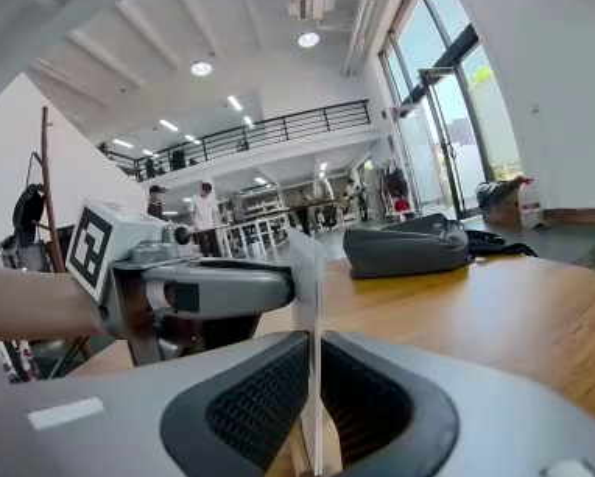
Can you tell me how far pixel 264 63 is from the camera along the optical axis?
17.545ft

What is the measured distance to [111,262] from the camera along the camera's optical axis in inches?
6.22

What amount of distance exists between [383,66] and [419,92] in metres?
1.72

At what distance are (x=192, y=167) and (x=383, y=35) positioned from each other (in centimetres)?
593.3

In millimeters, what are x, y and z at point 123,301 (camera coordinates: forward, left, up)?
(160, 133, -51)

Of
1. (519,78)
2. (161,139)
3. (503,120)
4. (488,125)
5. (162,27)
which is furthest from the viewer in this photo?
(161,139)

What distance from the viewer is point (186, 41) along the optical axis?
174.16 inches

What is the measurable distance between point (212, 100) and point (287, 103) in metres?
2.06

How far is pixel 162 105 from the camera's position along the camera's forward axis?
5.50 metres

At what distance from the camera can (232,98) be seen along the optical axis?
568.5 centimetres

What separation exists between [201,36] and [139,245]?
6.93 m

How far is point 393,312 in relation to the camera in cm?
39.6

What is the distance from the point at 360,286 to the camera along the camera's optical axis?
0.57 metres

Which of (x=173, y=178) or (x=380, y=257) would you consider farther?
(x=173, y=178)

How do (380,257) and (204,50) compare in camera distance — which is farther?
(204,50)

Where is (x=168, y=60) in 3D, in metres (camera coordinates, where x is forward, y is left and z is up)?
(4.669, 3.402, 4.443)

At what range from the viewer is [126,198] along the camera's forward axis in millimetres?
4244

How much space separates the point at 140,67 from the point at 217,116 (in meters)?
2.52

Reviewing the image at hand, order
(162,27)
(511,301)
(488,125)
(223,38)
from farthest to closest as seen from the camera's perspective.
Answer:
(223,38)
(162,27)
(488,125)
(511,301)

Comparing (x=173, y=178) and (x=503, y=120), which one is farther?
(x=173, y=178)

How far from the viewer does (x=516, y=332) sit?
222 millimetres

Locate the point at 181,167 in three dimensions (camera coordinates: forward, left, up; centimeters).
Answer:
(616.8, 331.8, 194.3)

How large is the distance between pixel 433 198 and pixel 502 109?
2.35 meters
